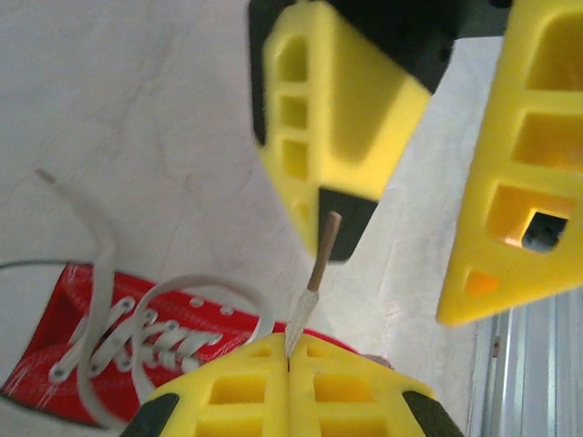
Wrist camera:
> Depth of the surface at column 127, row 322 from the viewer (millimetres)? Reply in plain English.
The surface at column 127, row 322 is at a depth of 197 millimetres.
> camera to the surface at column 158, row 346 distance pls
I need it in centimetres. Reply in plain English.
The surface at column 158, row 346 sits 19 centimetres from the camera.
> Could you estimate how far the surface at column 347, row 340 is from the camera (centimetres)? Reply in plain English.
The depth of the surface at column 347, row 340 is 27 centimetres.
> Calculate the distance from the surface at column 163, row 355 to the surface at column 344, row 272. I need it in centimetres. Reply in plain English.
The surface at column 163, row 355 and the surface at column 344, row 272 are 16 centimetres apart.
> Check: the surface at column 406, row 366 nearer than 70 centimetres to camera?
Yep
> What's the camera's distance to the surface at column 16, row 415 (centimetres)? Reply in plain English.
The distance from the camera to the surface at column 16, row 415 is 20 centimetres.
